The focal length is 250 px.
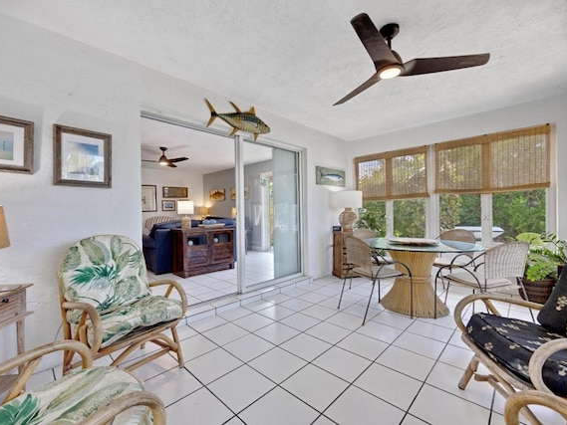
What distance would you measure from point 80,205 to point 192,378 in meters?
1.58

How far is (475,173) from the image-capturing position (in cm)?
365

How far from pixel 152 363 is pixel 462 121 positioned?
4.75 m

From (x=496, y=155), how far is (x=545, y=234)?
113cm

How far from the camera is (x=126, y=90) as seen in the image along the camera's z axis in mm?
2151

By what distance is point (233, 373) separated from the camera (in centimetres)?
174

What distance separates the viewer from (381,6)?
5.54ft

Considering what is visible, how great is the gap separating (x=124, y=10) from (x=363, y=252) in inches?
111

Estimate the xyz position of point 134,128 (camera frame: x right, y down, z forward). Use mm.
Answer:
(-1362, -759, 2190)

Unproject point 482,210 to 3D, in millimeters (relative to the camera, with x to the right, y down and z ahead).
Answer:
(2840, -29, 3686)

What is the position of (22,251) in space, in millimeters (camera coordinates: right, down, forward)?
(-1839, 273, 1661)

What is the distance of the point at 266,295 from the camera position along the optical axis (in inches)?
130

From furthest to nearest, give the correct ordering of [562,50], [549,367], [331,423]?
1. [562,50]
2. [331,423]
3. [549,367]

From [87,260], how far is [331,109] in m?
3.15

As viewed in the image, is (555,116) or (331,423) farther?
(555,116)

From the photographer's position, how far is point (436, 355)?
1.99m

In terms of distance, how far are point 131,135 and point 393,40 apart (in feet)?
7.82

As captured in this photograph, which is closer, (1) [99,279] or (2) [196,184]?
(1) [99,279]

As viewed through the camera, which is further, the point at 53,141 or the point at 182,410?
the point at 53,141

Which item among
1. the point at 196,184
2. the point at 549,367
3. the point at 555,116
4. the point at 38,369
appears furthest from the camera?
the point at 196,184

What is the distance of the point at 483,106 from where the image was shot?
11.1 feet

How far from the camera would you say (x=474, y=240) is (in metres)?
3.40

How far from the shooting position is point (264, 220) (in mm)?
5034
